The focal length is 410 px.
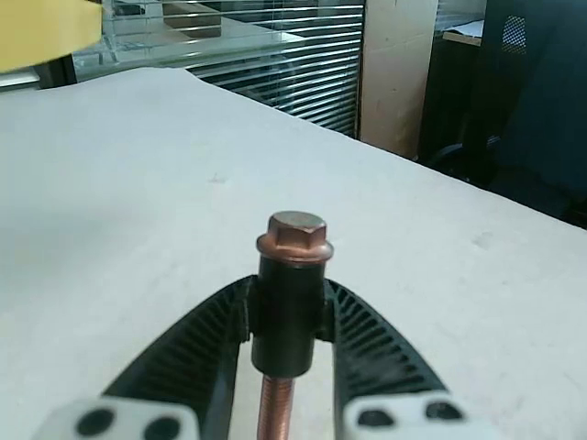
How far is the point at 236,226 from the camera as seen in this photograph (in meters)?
0.356

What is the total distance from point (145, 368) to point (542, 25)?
1.756 feet

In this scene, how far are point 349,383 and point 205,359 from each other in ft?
0.107

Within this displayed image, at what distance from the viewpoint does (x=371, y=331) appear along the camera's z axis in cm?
10.5

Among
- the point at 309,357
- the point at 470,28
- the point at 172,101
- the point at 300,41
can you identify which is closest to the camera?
the point at 309,357

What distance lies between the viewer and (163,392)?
0.272 ft

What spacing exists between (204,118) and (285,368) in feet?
1.550

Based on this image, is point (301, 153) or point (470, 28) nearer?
point (301, 153)

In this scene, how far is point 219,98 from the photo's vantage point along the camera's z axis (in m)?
0.616

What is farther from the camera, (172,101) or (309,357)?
(172,101)

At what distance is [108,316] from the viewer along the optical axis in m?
0.266

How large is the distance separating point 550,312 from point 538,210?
0.194 metres

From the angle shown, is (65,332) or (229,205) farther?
(229,205)

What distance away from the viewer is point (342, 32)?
1191mm

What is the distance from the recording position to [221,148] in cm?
48.0

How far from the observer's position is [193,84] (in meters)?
0.654

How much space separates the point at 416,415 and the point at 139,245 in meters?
0.292

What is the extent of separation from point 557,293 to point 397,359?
28.5 cm

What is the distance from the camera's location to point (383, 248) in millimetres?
347

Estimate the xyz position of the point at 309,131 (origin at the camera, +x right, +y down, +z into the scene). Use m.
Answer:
(0.010, -0.117, 0.545)

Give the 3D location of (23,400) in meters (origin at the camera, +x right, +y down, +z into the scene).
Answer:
(-0.146, 0.094, 0.216)

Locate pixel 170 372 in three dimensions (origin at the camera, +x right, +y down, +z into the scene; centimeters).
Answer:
(-2.8, 3.3, 8.9)

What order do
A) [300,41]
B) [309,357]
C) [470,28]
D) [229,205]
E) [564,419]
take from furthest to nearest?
1. [470,28]
2. [300,41]
3. [229,205]
4. [564,419]
5. [309,357]
